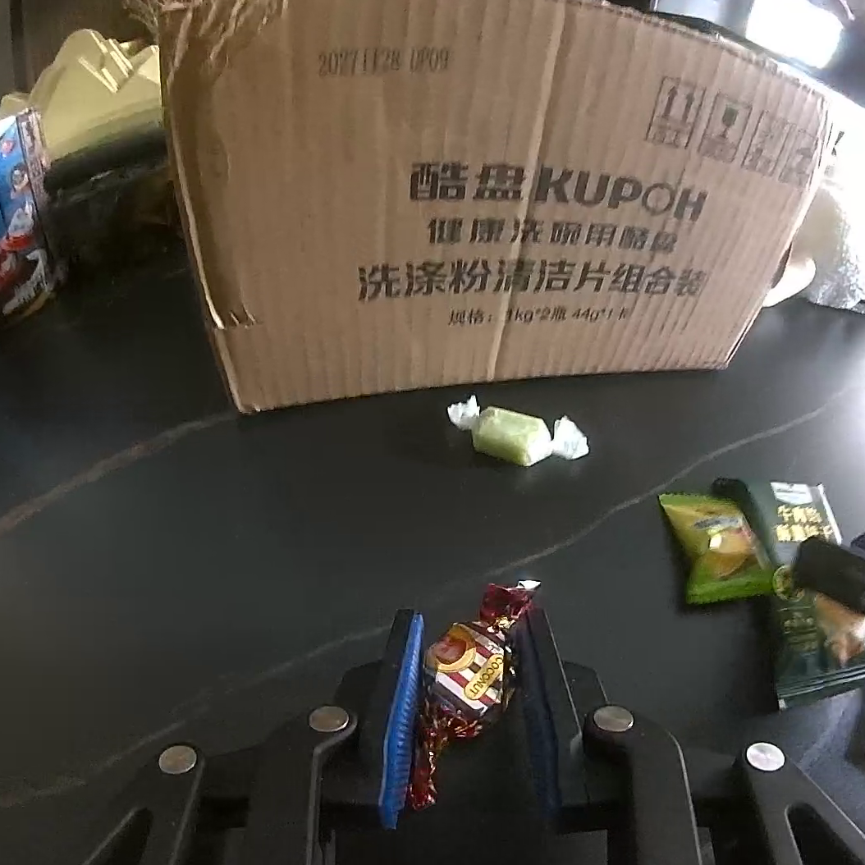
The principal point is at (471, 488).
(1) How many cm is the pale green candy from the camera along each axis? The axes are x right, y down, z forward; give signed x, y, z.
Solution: (1.6, -2.1, 17.4)
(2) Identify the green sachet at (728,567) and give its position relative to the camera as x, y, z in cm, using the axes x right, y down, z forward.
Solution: (8.6, 2.3, 15.0)
